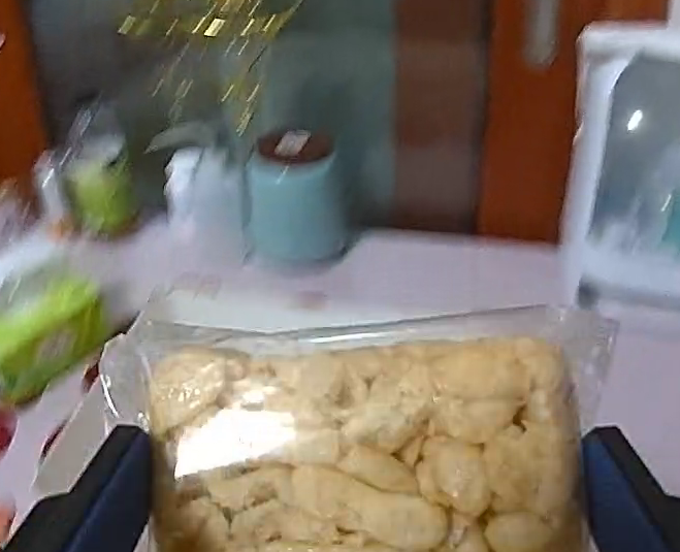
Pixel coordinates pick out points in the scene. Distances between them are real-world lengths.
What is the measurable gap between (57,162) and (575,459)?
777mm

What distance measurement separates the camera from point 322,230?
703 millimetres

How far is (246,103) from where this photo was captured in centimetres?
75.5

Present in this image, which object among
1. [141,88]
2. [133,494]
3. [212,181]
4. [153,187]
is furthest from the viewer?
[153,187]

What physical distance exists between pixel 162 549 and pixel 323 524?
3.2 centimetres

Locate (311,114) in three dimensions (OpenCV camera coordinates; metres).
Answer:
(-0.036, -0.198, 0.756)

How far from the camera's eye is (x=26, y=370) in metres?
0.546

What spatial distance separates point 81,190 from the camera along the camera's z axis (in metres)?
0.733

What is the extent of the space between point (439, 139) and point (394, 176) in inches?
3.13

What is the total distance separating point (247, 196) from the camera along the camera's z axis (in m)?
0.708

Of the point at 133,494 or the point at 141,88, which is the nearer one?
the point at 133,494

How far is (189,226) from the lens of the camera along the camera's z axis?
30.13 inches

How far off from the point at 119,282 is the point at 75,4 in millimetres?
367

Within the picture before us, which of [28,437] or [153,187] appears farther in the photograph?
[153,187]

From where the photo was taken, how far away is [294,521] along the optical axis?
0.342 feet

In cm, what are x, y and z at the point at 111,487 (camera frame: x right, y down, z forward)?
(-3.7, 3.4, 9.3)

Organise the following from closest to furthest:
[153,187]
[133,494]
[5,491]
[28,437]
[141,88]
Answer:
1. [133,494]
2. [5,491]
3. [28,437]
4. [141,88]
5. [153,187]

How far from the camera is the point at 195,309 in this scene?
0.554 meters

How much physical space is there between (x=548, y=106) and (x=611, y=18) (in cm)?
12.9

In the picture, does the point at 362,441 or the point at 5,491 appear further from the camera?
the point at 5,491

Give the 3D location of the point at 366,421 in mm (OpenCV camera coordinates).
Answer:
(5, 25, 107)

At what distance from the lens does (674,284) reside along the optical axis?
52.7 cm

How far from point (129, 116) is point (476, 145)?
1.504 ft
